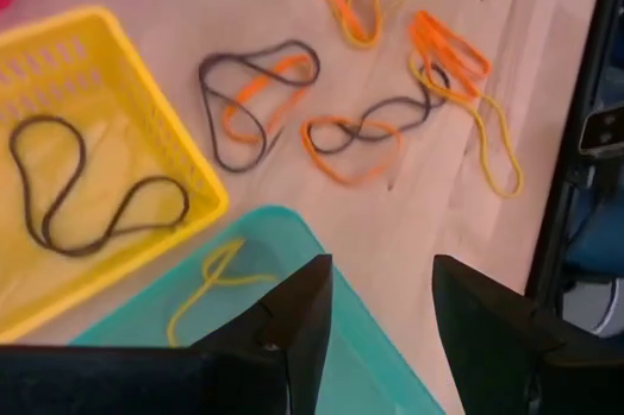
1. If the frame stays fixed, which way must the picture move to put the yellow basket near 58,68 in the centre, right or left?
right
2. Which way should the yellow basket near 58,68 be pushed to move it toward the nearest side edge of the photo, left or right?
left
